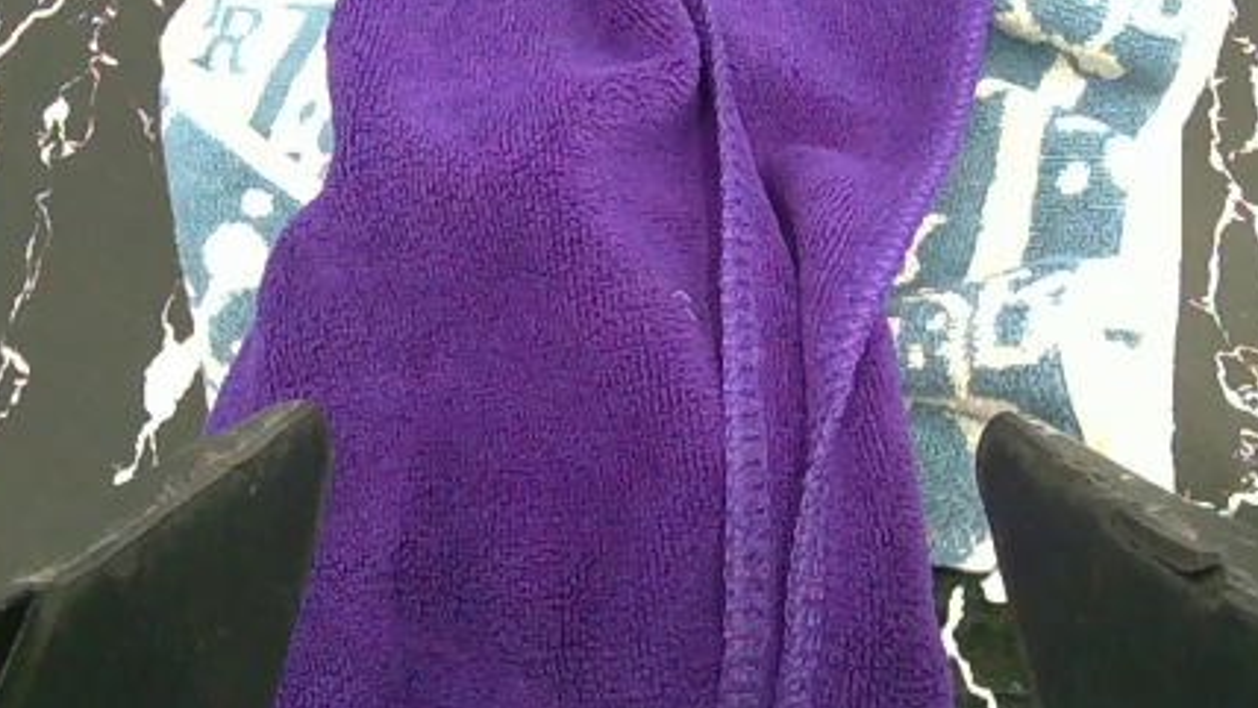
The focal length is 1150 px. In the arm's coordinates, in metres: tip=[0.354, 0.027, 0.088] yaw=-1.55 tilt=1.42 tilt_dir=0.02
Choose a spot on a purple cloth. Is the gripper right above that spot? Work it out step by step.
Purple cloth: at (659, 30)
Going straight down, the gripper lands at: (661, 524)
Offset right in the picture ~ 0.000 m
Offset up in the picture ~ 0.090 m
Picture right, in the arm's axes = (cos(yaw), sin(yaw)) = (cos(-1.55), sin(-1.55)) = (0.021, -1.000)
Picture up, in the arm's axes = (-sin(yaw), cos(yaw)) = (1.000, 0.021)
Move = offset right * picture right + offset up * picture up = 0.000 * (0.021, -1.000) + 0.090 * (1.000, 0.021) = (0.090, 0.002) m
Target = tip + move = (0.354, 0.027) + (0.090, 0.002) = (0.444, 0.029) m
Distance to move = sqrt(0.090**2 + 0.002**2) = 0.090 m
Lined up (within 0.02 m)? 0.090 >= 0.02, so no
